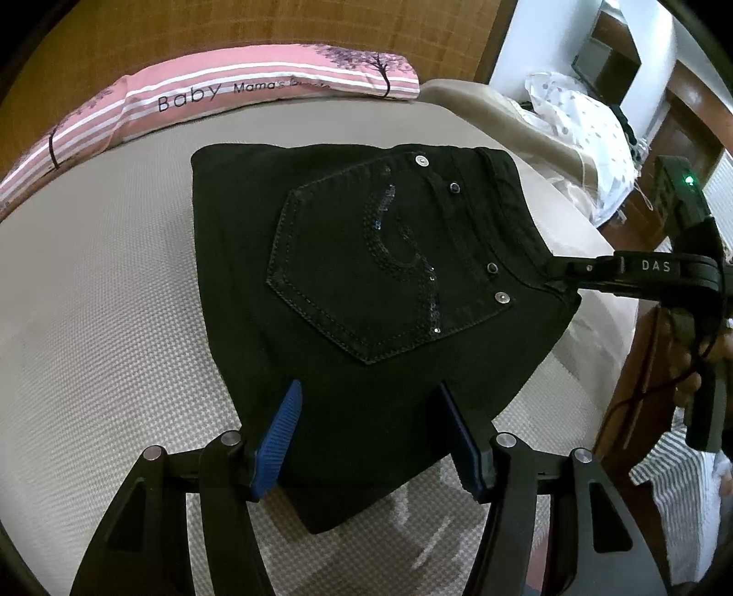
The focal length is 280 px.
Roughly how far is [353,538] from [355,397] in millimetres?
71

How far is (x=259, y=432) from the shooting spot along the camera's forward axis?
0.242 feet

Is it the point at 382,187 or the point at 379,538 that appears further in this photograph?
the point at 382,187

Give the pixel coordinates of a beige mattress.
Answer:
[101,330]

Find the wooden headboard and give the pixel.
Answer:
(257,27)

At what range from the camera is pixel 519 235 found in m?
0.191

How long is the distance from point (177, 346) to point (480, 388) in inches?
6.52

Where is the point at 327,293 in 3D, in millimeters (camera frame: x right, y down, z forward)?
(-19, -8, 134)

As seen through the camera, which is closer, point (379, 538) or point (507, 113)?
point (379, 538)

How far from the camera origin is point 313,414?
11.1 centimetres

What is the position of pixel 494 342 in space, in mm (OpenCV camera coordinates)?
(69, 18, 143)

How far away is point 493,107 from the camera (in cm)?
51.9

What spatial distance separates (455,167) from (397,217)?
8.1 cm

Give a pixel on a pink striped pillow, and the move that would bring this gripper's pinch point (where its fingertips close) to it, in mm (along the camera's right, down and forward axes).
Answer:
[220,96], offset (-210, -341, 145)

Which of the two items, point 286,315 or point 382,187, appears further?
point 382,187

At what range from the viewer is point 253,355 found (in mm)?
119

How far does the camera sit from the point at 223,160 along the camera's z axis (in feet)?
0.458

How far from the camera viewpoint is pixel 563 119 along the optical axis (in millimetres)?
616

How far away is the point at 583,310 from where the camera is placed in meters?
0.222

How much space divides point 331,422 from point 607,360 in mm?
263
